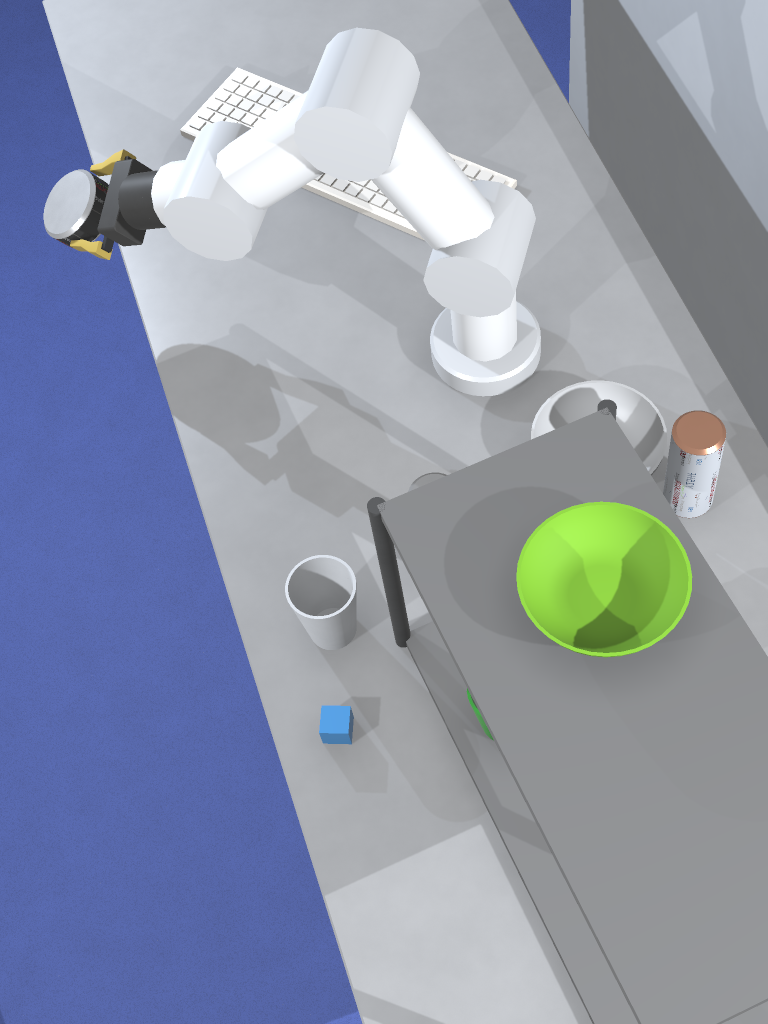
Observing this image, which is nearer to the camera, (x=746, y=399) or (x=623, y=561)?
(x=623, y=561)

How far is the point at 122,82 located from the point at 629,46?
78.4 centimetres

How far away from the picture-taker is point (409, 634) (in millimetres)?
1446

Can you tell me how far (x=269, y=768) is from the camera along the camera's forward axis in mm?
2287

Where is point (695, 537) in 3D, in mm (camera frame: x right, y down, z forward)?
(330, 27, 1493)

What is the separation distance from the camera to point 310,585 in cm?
144.5

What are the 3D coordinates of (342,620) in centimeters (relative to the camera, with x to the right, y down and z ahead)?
(-4.1, 10.8, 140.3)

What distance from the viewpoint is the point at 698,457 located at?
4.582 ft

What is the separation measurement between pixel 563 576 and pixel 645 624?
7.9cm

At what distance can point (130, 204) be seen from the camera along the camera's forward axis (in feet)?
4.965

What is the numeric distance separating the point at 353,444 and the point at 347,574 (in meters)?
0.227

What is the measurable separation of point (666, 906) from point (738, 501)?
59.0 cm

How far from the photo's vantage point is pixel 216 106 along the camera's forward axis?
1.861 m

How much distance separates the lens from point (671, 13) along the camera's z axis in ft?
6.461

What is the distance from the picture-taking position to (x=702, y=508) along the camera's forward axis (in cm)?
148.8

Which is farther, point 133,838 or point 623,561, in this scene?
point 133,838

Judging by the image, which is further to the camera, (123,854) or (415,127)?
(123,854)
